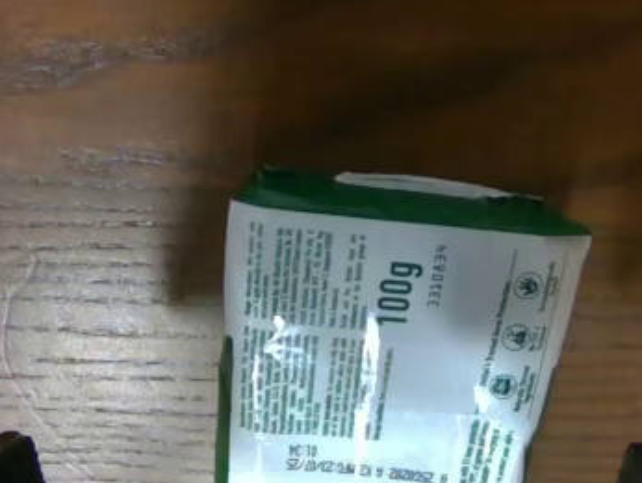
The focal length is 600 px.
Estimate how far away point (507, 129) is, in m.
0.111
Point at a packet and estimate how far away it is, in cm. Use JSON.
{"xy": [405, 274], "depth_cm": 9.0}
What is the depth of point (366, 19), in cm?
10.6
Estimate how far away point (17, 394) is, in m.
0.133
